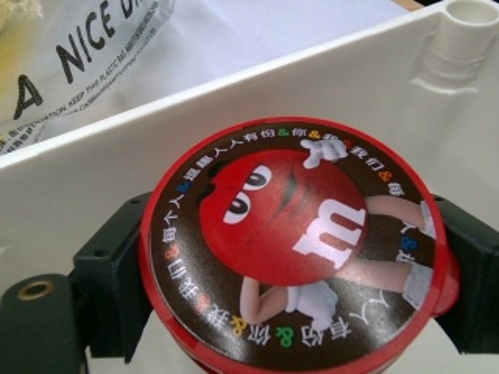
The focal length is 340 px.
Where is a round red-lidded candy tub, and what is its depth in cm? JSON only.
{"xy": [297, 240], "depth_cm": 6.4}
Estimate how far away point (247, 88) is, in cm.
9.7
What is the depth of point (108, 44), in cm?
16.3
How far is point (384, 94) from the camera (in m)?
0.125
